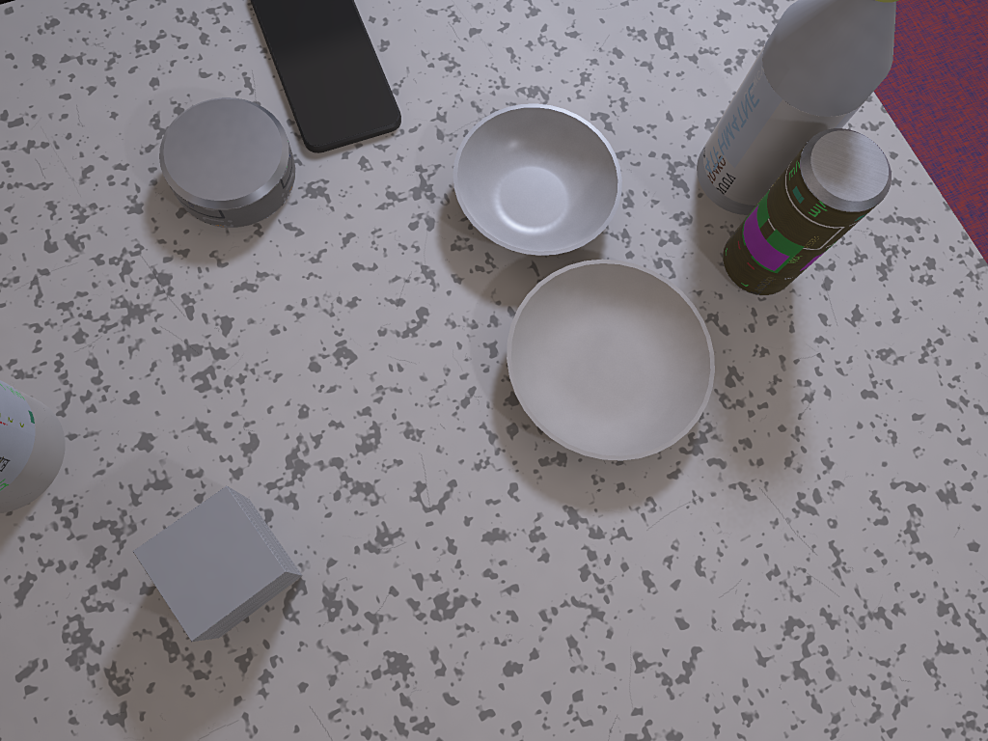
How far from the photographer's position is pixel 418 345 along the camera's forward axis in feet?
1.766

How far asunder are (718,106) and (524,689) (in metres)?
0.444

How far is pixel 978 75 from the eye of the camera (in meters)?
1.530

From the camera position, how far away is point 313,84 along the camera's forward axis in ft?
1.904

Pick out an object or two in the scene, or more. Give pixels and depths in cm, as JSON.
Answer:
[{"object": "bowl", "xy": [537, 179], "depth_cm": 57.7}, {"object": "can", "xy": [228, 162], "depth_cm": 52.8}]

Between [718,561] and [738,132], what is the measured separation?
0.278m

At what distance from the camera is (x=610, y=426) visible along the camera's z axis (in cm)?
52.6

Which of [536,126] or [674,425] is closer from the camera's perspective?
[674,425]

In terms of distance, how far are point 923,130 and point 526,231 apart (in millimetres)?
1254

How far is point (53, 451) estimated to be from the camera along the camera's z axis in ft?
1.595

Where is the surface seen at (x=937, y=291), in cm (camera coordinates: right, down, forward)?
(32.3, -5.7, 58.0)

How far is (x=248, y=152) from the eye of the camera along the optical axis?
531mm

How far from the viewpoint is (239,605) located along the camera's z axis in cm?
42.8

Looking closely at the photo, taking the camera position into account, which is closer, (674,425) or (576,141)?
(674,425)

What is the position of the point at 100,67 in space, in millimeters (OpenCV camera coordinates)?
(-286, -221, 580)

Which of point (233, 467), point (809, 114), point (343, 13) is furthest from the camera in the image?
point (343, 13)

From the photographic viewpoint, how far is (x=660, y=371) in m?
0.541

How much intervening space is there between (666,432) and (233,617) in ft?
0.930
